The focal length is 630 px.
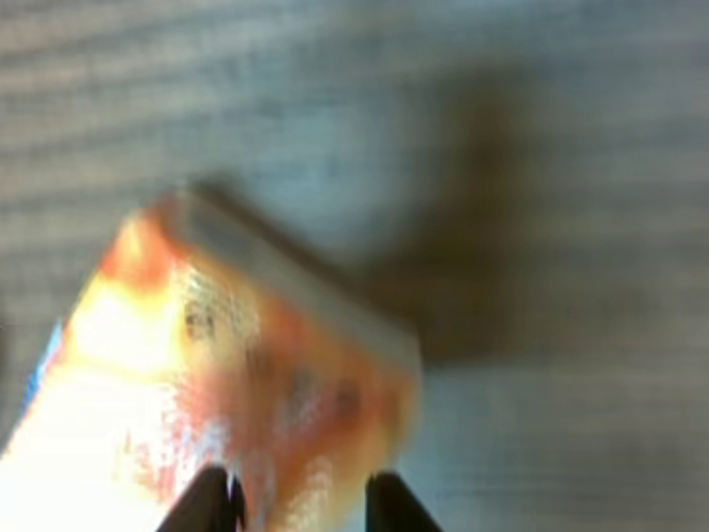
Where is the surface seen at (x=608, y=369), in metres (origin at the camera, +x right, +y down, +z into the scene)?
(0.044, 0.018, 0.112)

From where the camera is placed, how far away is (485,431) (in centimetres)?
11.7

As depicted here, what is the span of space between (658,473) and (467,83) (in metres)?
0.078

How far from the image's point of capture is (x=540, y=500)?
120mm

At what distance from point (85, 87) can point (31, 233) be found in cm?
3.0

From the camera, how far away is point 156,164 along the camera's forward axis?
110 mm

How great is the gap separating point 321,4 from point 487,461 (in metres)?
0.087

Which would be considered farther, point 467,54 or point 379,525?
point 467,54

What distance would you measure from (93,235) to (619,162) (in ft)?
0.305

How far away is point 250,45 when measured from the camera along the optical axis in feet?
0.338

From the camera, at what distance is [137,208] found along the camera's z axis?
11.2cm

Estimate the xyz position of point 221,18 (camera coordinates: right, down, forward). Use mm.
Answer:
(-22, -41, 102)

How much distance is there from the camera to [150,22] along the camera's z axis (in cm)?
10.4

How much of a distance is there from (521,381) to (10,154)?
0.337ft

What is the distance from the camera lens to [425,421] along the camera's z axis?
0.386 feet

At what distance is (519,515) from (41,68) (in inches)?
4.77

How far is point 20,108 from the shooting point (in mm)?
109

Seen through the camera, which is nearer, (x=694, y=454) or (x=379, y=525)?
(x=379, y=525)

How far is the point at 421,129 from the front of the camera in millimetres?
104

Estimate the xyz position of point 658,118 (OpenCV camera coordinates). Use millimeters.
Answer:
(48, -23, 101)
